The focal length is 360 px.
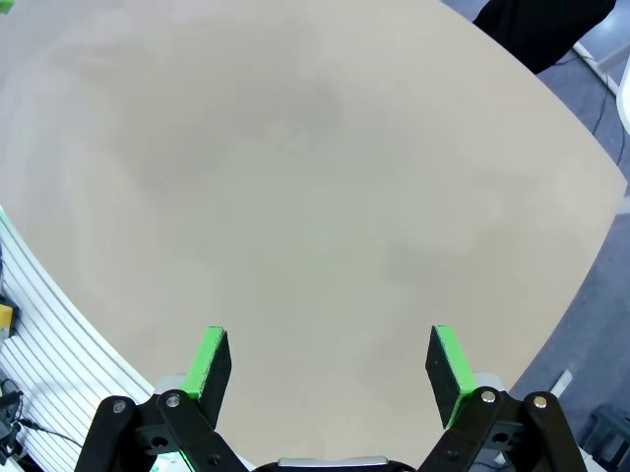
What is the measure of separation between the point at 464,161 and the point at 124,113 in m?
0.41

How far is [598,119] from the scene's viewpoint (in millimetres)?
1244

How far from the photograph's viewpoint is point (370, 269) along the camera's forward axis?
36.9 cm

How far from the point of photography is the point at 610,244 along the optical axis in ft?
4.02

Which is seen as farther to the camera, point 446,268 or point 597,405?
point 597,405

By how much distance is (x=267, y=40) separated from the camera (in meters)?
0.37

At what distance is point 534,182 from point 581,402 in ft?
5.06

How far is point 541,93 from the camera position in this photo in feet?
1.21

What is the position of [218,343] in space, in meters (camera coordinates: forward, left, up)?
(0.120, 0.035, -0.036)

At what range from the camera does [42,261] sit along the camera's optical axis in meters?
0.38

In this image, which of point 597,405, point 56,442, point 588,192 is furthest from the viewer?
point 597,405

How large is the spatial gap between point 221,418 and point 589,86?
1.94m

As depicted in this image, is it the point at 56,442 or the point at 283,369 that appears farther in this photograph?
the point at 56,442

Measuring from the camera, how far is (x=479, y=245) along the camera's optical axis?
0.37 metres

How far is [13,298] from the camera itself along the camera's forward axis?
1.708ft

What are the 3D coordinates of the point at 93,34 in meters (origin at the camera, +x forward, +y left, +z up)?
(0.382, 0.323, 0.299)

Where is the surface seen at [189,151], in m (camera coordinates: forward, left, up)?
(0.375, 0.142, 0.100)

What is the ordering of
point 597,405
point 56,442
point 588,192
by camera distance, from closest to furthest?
point 588,192 → point 56,442 → point 597,405

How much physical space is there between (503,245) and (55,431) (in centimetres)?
85.3

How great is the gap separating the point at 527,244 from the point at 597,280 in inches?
52.08

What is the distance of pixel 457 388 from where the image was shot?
9.6 cm

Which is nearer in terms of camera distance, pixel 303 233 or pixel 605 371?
pixel 303 233

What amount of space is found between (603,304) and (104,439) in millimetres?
1794
